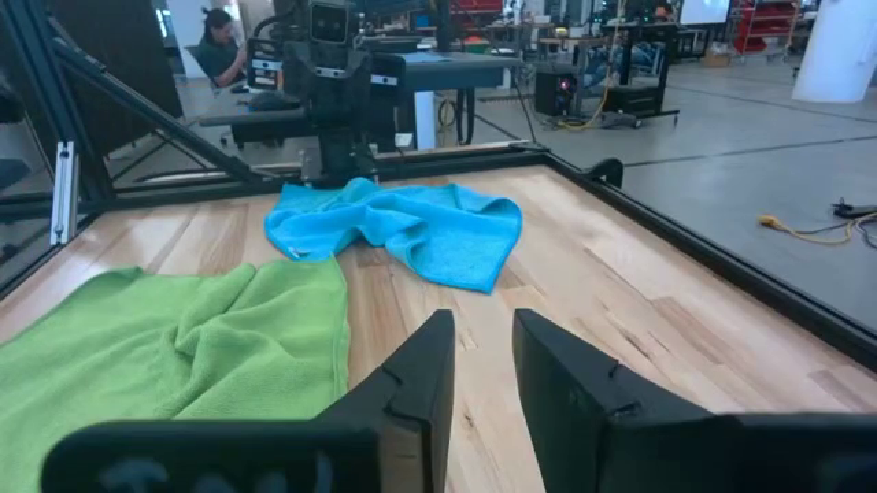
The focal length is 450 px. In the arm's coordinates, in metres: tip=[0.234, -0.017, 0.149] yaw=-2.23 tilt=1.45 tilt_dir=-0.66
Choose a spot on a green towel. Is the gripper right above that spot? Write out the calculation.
Green towel: at (156, 347)
Spot straight below the gripper: below the image
Gap right in the image ≈ -0.248 m
Gap up in the image ≈ 0.200 m
Image right, in the arm's axes = (cos(yaw), sin(yaw)) = (cos(-2.23), sin(-2.23)) = (-0.612, -0.790)
Image up, in the arm's axes = (-sin(yaw), cos(yaw)) = (0.790, -0.612)
Move = gap right * image right + gap up * image up = -0.248 * (-0.612, -0.790) + 0.200 * (0.790, -0.612) = (0.310, 0.074) m
Target = tip + move = (0.234, -0.017) + (0.310, 0.074) = (0.544, 0.057) m
Distance to move = sqrt(0.310^2 + 0.074^2) = 0.319 m
Lined up (within 0.02 m)? 0.319 >= 0.02, so no
